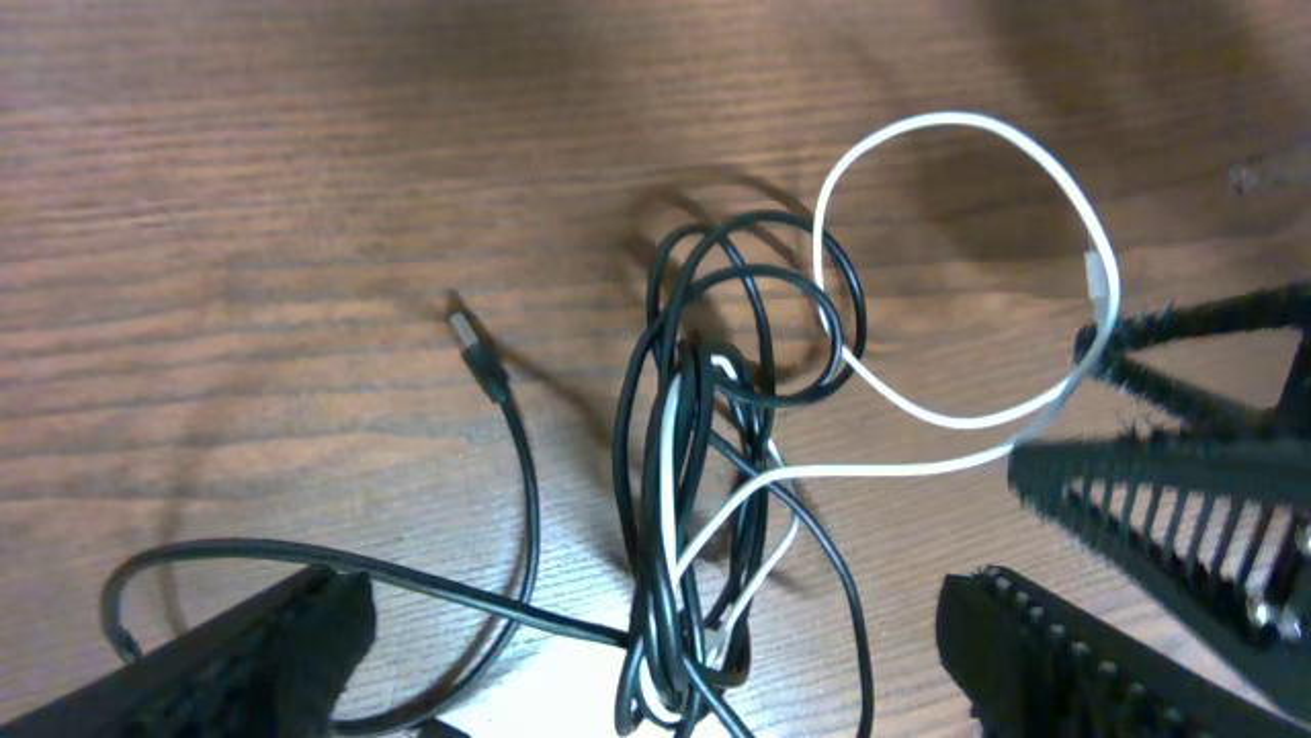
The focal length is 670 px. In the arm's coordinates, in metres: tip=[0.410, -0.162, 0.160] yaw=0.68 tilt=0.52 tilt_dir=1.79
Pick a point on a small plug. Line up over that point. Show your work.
Small plug: pixel (480, 355)
Where the gripper would land: (548, 456)
Gap right in the image ≈ -0.027 m
Gap up in the image ≈ 0.038 m
Image right, in the arm's axes = (cos(yaw), sin(yaw)) = (cos(0.68), sin(0.68)) = (0.778, 0.629)
Image up, in the arm's axes = (-sin(yaw), cos(yaw)) = (-0.629, 0.778)
Move = gap right × image right + gap up × image up = -0.027 × (0.778, 0.629) + 0.038 × (-0.629, 0.778) = (-0.045, 0.013) m
Target = tip + move = (0.410, -0.162) + (-0.045, 0.013) = (0.365, -0.149) m
Distance to move = √((-0.045)² + 0.013²) = 0.047 m
Lined up before the move (within 0.02 m)? 0.047 ≥ 0.02, so no
